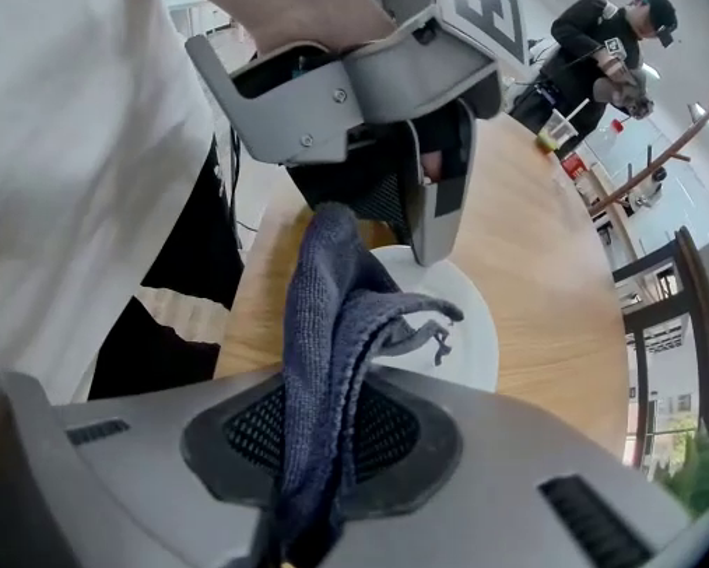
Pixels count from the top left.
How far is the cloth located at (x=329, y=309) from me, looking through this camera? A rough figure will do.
0.09 meters

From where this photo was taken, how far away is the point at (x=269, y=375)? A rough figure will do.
0.08 meters

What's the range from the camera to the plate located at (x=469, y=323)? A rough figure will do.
0.17 meters

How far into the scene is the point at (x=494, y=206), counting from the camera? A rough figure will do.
0.24 meters

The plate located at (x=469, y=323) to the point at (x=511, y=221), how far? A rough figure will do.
0.18 meters

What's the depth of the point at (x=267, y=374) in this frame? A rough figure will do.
0.09 meters

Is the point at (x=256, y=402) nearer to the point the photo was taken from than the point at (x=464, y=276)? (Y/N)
Y

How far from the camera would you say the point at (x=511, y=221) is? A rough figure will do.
0.24 meters

